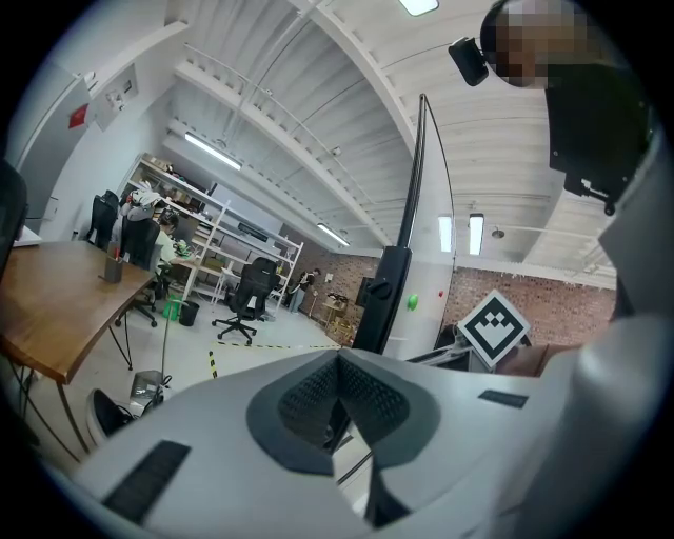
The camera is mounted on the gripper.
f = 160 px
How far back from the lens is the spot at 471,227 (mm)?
2416 millimeters
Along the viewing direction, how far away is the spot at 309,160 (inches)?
109.7 inches
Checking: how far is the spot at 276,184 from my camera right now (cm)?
439.0 centimeters
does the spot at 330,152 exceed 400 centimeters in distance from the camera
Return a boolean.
False
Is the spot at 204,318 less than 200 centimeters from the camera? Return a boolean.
False
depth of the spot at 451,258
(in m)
1.143 meters
